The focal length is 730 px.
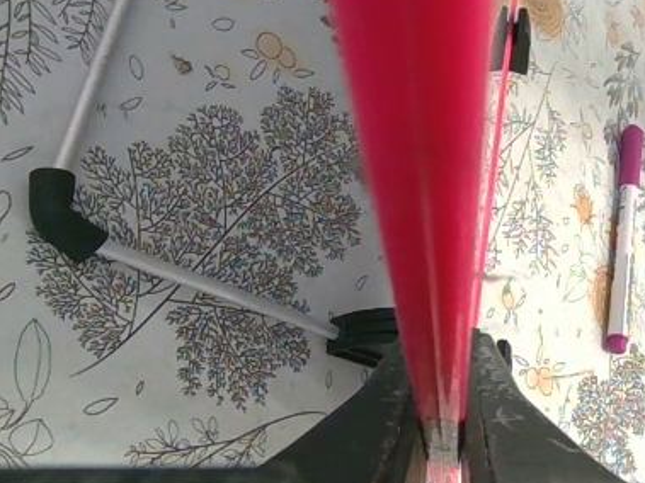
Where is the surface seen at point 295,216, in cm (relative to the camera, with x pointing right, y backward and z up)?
(-0.8, -25.6, 0.8)

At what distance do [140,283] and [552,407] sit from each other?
194 mm

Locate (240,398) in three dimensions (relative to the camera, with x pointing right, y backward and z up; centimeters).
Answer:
(-2.3, -22.8, -4.8)

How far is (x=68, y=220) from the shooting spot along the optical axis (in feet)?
0.68

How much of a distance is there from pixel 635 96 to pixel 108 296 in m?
0.36

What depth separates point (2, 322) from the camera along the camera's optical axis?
0.19m

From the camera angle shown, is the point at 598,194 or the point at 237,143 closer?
the point at 237,143

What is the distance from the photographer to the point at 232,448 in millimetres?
222

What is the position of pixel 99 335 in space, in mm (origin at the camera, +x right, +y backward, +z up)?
(-58, -207, -25)

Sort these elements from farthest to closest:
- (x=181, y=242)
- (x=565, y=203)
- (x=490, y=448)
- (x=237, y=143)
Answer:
(x=565, y=203)
(x=237, y=143)
(x=181, y=242)
(x=490, y=448)

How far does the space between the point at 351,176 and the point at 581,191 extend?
0.16 metres

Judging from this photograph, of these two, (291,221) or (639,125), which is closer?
(291,221)

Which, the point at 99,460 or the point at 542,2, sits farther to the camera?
the point at 542,2

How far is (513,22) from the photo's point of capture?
1.187ft

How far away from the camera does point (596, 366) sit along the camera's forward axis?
346 mm

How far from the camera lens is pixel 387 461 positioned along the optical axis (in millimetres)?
83

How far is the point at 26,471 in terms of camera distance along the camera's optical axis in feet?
0.13

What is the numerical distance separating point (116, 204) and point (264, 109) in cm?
6.5

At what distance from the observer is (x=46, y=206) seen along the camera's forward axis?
20.5 cm

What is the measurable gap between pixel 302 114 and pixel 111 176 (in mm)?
75

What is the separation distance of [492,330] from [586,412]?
74 mm

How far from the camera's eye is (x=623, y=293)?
36.6cm

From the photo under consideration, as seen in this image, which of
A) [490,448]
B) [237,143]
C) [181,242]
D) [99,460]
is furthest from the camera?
[237,143]
